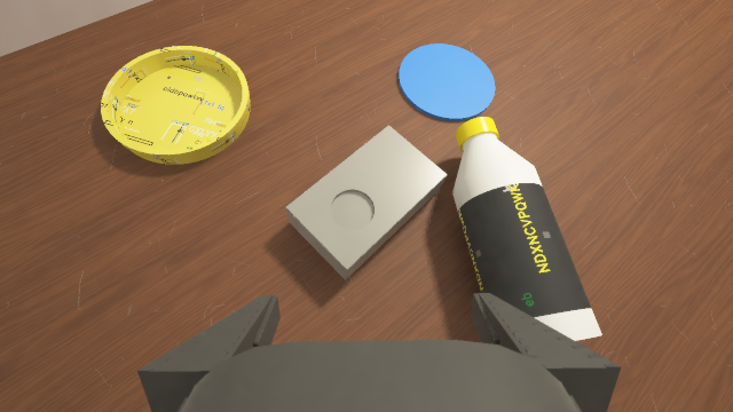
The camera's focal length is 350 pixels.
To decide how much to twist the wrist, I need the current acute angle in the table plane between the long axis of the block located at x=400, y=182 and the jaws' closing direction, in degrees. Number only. 45
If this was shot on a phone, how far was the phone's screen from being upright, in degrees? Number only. 65
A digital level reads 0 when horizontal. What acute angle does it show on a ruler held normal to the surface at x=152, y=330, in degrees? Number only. 90
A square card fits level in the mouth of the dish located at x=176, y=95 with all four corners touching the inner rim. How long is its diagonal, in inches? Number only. 4.0
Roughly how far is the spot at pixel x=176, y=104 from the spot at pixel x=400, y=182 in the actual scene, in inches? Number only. 7.9
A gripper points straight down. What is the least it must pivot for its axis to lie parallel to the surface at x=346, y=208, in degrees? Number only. 90
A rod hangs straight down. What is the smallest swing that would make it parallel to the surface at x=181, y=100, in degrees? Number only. 90
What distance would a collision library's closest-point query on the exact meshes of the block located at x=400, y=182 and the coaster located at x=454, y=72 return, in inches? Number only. 2.0
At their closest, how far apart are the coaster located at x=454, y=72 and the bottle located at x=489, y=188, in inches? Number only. 1.3
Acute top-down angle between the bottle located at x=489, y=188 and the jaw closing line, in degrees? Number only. 81
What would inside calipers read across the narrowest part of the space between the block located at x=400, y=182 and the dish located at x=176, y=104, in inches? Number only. 3.2
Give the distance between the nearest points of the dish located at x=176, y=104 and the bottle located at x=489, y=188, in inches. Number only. 6.6
